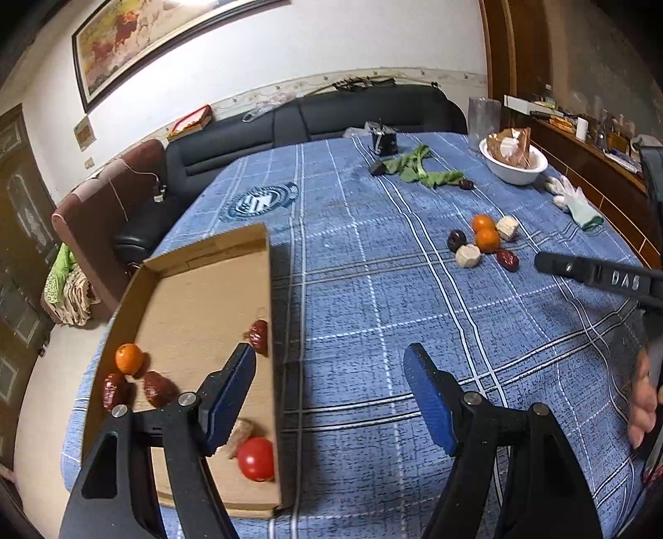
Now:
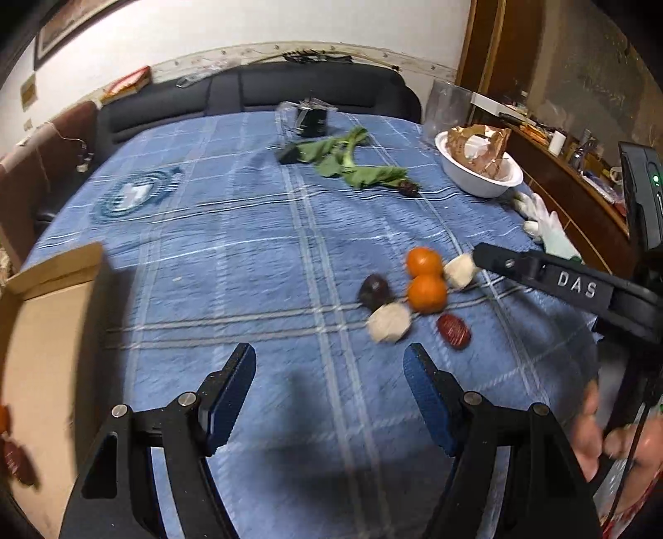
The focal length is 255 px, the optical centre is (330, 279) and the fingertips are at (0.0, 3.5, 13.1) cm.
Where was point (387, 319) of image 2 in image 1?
[466, 251]
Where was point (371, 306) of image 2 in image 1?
[455, 248]
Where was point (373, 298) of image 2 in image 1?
[456, 243]
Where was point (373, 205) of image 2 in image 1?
[445, 197]
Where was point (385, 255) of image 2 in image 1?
[459, 224]
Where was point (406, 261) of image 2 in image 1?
[472, 225]
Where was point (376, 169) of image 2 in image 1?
[441, 174]
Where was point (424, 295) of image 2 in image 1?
[485, 239]
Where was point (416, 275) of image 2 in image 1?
[479, 229]
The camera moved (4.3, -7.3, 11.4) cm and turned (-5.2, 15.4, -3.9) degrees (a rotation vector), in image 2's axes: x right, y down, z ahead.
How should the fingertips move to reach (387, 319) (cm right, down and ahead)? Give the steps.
Match in image 1: (466, 251)
Lens distortion: large, but it mostly cancels out here
Without the rotation = (466, 251) rotated by (5.2, -15.4, 3.9) degrees = (391, 237)
Disparity in y = 237 - 319 = -82 px
Pixels from centre = 237 - 279 = -42 px
Depth = (focal length * move down - pixels from centre * move ahead) / disparity = (255 * (-7.3) - (-42) * 11.4) / (-82) = (-1861.5 - (-478.8)) / (-82) = -1382.7 / (-82) = 16.9 cm
Right of the camera: about 3.9 cm
Down from the camera: about 2.7 cm
Offset = (right, down, depth) - fingertips = (3.9, 2.7, 16.9) - (0.0, 3.5, 13.1) = (3.9, -0.8, 3.8) cm
Between the fingers? no
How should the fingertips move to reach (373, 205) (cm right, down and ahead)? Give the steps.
Match in image 1: (445, 197)
Lens distortion: too large to triangulate
Depth by eye: about 27.3 cm
Right of the camera: about 4.9 cm
Down from the camera: about -8.2 cm
Offset = (right, down, depth) - fingertips = (4.9, -8.2, 27.3) - (0.0, 3.5, 13.1) = (4.9, -11.7, 14.2) cm
Between the fingers? no
